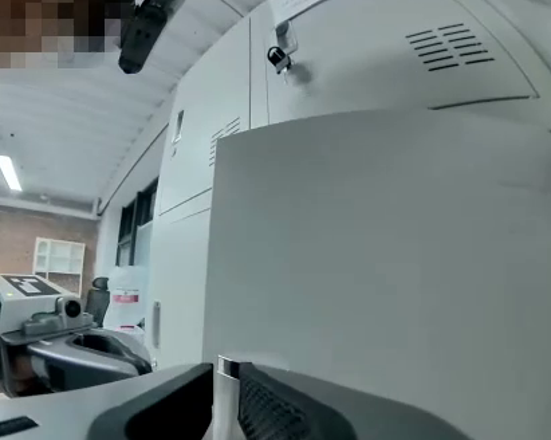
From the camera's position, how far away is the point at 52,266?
232.7 cm

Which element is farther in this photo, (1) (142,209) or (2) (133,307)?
(1) (142,209)

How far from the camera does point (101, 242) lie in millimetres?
2938

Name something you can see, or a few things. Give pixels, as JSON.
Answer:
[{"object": "door panel", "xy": [398, 254]}]

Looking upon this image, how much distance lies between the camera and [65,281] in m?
2.47

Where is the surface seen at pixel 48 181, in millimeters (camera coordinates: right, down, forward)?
(-3898, -961, 2283)

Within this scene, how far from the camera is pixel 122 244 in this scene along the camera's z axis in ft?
9.62

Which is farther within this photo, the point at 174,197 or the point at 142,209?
the point at 142,209

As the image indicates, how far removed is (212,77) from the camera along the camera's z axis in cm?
38.4

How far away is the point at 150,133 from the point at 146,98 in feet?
1.26

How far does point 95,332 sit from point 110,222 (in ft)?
13.41

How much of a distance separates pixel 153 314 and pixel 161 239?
0.15 m

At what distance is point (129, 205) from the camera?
323.4 cm

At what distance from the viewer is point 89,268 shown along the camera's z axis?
9.691 ft

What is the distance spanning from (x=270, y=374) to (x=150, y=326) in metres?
0.35

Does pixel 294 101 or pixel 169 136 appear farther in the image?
pixel 169 136

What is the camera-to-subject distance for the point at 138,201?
2712 millimetres

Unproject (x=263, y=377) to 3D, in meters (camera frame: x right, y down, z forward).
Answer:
(-0.002, 0.075, 0.079)
